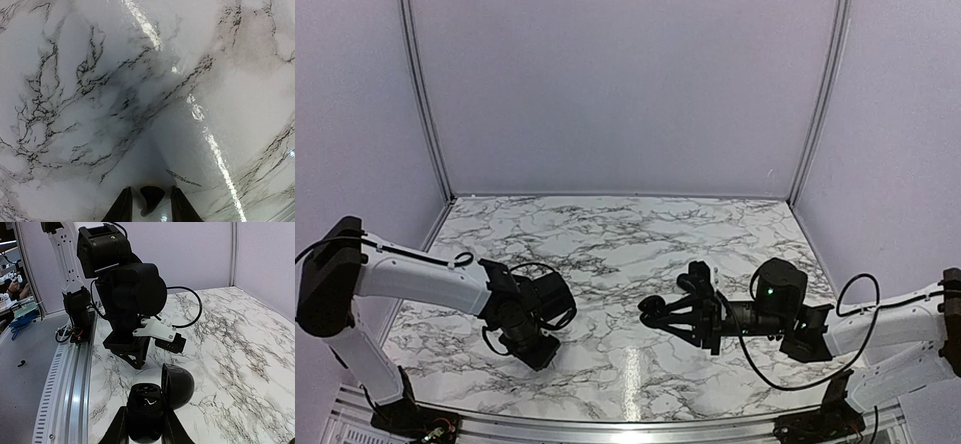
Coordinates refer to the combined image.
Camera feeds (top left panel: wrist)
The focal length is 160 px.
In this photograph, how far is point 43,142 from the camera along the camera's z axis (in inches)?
3.37

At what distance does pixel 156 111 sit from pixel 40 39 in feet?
0.261

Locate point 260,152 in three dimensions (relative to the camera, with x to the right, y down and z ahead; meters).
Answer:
(0.074, 0.025, 0.084)

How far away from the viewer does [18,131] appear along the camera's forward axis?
0.277 feet

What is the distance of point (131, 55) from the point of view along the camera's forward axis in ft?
0.231

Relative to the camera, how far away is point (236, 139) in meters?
0.082

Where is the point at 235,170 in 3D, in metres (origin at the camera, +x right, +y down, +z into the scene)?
(0.056, 0.037, 0.088)

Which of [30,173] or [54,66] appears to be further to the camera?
[30,173]

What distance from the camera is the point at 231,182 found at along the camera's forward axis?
9.2 cm

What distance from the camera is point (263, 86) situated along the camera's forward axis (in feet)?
0.237

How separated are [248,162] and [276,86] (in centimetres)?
5.3

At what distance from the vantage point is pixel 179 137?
82 millimetres

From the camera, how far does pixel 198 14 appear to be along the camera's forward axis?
6.3cm

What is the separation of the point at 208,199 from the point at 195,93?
0.077m

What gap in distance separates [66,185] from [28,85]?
0.244 ft

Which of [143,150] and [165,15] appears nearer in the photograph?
[165,15]
